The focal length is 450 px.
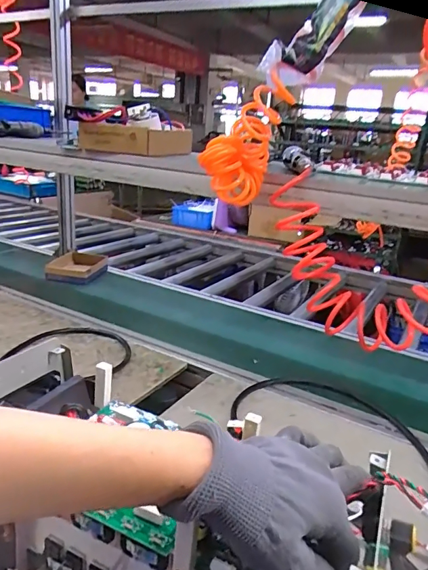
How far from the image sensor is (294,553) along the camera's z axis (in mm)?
244

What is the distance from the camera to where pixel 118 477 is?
23.8 centimetres

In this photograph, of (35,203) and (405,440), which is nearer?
(405,440)

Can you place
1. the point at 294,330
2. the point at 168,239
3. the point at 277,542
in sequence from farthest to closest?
the point at 168,239 > the point at 294,330 > the point at 277,542

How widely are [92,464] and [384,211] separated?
24.12 inches

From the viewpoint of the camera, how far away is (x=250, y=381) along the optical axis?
34.43 inches

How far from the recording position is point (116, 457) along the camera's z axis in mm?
236

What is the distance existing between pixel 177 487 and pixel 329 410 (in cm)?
62.7

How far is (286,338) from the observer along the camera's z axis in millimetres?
1123

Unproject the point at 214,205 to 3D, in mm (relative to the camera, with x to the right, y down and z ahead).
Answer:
(2, -374, 2099)

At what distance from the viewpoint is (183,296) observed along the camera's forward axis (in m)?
1.301

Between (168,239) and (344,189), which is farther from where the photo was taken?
(168,239)

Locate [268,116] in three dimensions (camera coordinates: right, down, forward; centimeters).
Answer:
(8.3, -25.5, 67.7)

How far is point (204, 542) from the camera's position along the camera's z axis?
0.994 feet

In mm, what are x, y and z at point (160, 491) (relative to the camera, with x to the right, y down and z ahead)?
(-29, 112, 242)

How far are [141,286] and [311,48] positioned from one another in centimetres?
92.1

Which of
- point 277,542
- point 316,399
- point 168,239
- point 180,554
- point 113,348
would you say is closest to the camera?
point 277,542

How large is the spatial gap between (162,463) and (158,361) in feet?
2.256

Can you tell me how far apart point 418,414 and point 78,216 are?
6.316ft

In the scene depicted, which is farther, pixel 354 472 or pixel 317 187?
pixel 317 187

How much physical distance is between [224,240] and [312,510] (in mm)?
1756

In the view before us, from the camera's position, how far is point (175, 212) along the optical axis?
2.157 m

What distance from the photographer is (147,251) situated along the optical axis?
188.1 centimetres
